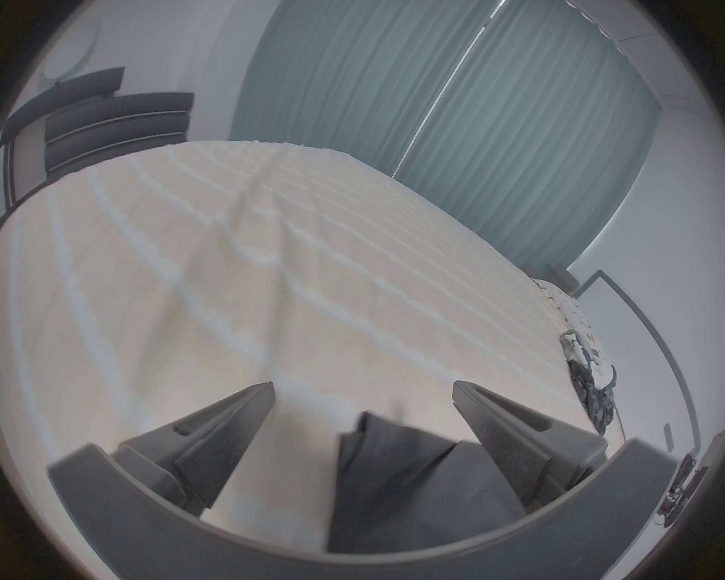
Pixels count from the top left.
Distance of the spot at pixel 466,237 from the lens?
79.5 cm
For this image, determine the depth of the spot at pixel 349,336.
16.0 cm
If I'm looking through this camera, how far away is the spot at pixel 368,329?
17.6 cm
Can you tell if the spot at pixel 207,341 is more than 5 cm away from the camera? (Y/N)
Y
Which of the spot at pixel 313,113 and the spot at pixel 246,440 is at the front, depth-wise?
the spot at pixel 246,440
In this picture, how far from the camera is the spot at pixel 233,367?
10.0 cm
